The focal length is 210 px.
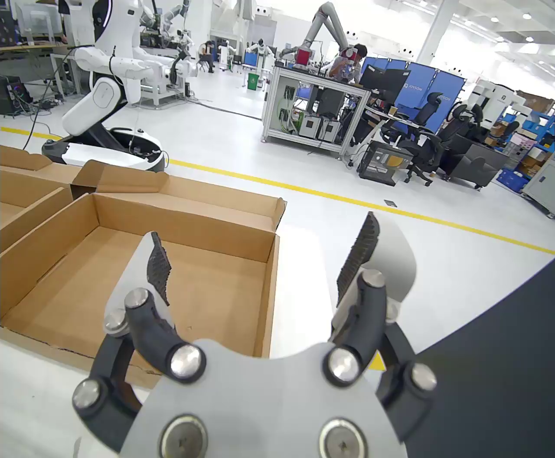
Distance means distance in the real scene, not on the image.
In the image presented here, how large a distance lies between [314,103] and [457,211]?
2383mm

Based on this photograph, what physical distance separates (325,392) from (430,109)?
4.497 meters

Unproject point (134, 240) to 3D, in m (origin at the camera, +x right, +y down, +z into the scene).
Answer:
(-0.223, 0.031, 0.356)

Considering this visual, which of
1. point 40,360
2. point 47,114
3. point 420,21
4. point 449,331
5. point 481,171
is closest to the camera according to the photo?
point 40,360

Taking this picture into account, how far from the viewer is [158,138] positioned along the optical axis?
2.395 m

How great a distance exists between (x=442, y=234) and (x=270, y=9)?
545.6 centimetres

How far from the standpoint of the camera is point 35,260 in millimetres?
262

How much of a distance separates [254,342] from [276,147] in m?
2.843

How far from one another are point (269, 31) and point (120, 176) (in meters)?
5.850

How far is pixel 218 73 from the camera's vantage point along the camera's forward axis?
18.557 ft

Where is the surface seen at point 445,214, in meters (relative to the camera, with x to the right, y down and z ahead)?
(2.113, -0.102, 2.293)

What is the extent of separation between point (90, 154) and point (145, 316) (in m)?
1.664

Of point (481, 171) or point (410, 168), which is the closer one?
point (410, 168)

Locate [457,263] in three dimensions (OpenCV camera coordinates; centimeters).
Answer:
(161.2, 34.3, 162.0)

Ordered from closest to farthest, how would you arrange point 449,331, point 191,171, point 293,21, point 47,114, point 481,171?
point 449,331 → point 191,171 → point 47,114 → point 481,171 → point 293,21

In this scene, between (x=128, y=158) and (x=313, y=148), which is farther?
(x=313, y=148)

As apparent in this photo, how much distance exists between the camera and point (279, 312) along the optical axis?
0.300 meters

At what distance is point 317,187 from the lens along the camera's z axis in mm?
2200

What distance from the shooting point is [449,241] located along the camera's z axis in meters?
1.839

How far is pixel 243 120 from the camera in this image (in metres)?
3.433

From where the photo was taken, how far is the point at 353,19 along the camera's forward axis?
15.740 feet

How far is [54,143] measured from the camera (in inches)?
49.73

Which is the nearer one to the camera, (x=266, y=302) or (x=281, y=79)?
(x=266, y=302)
